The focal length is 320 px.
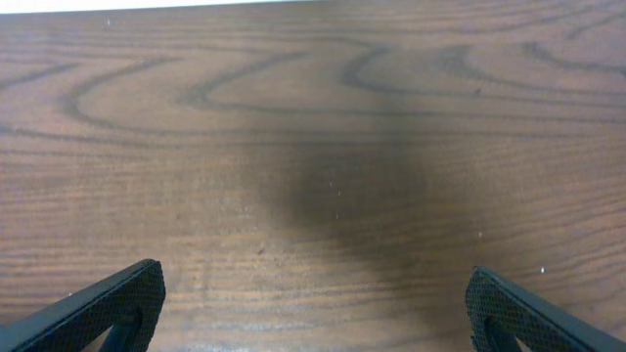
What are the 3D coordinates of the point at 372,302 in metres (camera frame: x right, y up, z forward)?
(0.042, -0.086, 0.214)

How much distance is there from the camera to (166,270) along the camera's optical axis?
0.725 ft

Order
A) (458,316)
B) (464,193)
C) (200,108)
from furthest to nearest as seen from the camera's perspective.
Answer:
1. (200,108)
2. (464,193)
3. (458,316)

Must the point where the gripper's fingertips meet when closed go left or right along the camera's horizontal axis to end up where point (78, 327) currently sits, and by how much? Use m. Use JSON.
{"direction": "left", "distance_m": 0.045}

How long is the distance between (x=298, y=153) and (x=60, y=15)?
10.53 inches

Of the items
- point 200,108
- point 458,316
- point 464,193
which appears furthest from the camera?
point 200,108

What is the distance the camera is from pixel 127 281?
0.076 metres

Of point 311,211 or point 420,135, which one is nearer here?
point 311,211

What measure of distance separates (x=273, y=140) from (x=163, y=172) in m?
0.088

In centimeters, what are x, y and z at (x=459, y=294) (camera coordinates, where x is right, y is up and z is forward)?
(10.2, -8.2, 21.5)

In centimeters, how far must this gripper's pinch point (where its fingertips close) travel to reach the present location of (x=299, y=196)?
14.5

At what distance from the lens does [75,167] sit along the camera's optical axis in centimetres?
24.7

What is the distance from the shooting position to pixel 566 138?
25.5 centimetres

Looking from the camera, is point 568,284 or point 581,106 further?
point 581,106

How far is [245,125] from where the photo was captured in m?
0.258

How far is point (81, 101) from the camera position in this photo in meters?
0.266

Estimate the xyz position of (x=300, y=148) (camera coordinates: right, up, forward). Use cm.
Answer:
(-0.7, 2.1, 25.2)

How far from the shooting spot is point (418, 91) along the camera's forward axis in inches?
10.60

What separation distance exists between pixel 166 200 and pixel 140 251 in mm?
40

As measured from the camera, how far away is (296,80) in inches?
10.73

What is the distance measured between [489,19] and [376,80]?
0.132m

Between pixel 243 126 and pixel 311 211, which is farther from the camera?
pixel 243 126

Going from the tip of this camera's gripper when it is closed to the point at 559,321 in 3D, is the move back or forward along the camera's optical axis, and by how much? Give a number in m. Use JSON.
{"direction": "back", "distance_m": 0.031}

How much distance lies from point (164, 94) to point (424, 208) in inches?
9.09

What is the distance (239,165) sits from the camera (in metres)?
0.247

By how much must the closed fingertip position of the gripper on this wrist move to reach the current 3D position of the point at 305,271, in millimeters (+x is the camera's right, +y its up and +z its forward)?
(-3, -32, 126)

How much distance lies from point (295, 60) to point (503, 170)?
0.633ft
